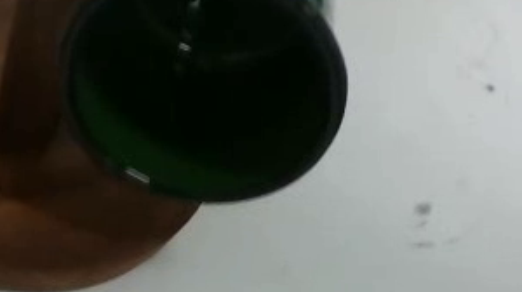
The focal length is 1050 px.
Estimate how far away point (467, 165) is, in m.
0.490
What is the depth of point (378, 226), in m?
0.452
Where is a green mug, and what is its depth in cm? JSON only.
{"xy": [207, 79], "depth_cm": 39.4}
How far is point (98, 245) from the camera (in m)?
0.383
